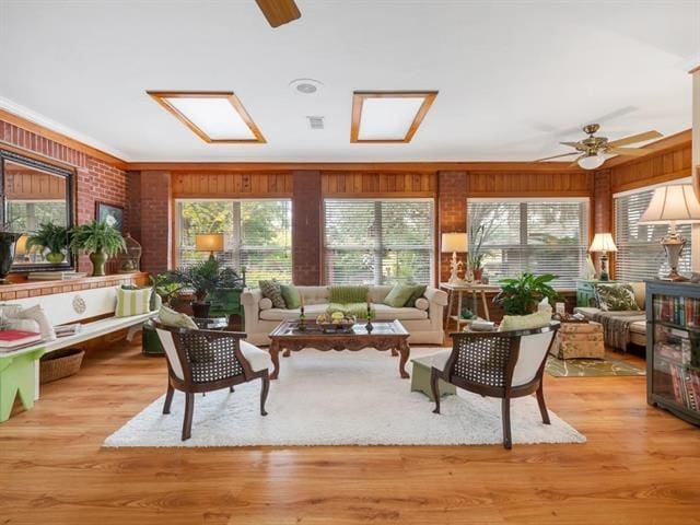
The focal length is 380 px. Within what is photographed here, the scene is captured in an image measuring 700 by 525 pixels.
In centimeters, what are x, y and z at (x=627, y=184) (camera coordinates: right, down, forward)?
(424, -119, 575)

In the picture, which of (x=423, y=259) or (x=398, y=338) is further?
(x=423, y=259)

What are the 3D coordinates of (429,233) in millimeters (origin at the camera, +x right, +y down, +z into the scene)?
(1348, -493, 6391)

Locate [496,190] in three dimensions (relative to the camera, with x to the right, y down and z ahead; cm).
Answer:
(244, -120, 628)

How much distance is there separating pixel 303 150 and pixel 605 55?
3735mm

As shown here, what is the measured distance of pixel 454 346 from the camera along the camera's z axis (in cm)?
263

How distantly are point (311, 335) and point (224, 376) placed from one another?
110 centimetres

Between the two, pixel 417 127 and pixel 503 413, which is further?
pixel 417 127

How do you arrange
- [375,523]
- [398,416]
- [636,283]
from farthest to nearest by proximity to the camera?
1. [636,283]
2. [398,416]
3. [375,523]

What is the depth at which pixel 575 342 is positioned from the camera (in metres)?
4.30

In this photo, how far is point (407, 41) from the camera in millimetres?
2740

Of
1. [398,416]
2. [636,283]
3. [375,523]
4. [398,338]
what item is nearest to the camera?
[375,523]

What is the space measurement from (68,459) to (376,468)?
1886 mm

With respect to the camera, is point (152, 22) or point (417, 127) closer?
point (152, 22)

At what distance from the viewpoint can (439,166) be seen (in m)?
6.11

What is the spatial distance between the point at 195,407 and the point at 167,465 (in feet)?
2.63

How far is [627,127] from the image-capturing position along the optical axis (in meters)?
4.51

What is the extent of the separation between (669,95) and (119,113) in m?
5.60

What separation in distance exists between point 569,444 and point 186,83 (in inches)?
163

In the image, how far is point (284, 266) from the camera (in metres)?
6.39

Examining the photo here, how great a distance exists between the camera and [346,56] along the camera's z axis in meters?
2.93

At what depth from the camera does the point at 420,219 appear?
6.39 m

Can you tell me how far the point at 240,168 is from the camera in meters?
6.11
